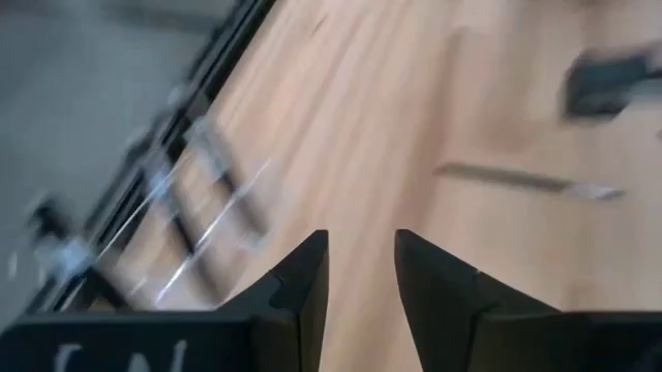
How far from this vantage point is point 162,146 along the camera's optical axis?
0.365m

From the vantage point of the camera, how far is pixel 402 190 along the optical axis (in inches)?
12.01

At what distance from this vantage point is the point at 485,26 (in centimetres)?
37.2

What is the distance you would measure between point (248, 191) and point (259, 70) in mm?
162

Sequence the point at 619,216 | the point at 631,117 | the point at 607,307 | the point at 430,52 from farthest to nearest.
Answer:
the point at 430,52 > the point at 631,117 > the point at 619,216 > the point at 607,307

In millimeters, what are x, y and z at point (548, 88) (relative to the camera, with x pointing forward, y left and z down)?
(325, -210, -99)

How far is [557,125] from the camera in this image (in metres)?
0.307

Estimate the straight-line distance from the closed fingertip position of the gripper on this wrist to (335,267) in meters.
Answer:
0.183

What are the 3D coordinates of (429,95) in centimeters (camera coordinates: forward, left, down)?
(34.5, -9.9, -9.7)

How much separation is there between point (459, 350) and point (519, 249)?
238 millimetres

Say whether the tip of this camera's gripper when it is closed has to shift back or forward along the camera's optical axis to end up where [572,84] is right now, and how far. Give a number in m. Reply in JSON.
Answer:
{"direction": "forward", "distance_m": 0.074}

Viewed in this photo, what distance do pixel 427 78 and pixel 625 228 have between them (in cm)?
21.9

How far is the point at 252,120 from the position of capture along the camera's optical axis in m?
0.371

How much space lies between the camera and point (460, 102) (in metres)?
0.335

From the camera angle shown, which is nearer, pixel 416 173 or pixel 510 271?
pixel 510 271

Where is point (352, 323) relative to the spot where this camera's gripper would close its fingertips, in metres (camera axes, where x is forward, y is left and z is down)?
(0.154, -0.004, 0.087)

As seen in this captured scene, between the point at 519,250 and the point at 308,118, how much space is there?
0.234 m

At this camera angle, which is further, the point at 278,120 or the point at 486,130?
the point at 278,120

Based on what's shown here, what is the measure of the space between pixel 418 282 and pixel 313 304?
0.027m

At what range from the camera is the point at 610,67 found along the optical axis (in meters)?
0.173

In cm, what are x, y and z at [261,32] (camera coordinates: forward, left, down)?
(43.1, 9.4, -20.3)

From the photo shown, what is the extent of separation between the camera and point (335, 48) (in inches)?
15.63

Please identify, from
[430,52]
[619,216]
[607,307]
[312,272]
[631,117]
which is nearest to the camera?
[312,272]

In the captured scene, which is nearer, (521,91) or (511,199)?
(511,199)

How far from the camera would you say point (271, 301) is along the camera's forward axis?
6.2cm

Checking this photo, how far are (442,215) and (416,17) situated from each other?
25.2 cm

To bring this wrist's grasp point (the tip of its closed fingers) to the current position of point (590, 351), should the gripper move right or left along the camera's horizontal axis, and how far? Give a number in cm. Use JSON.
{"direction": "right", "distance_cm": 1.8}
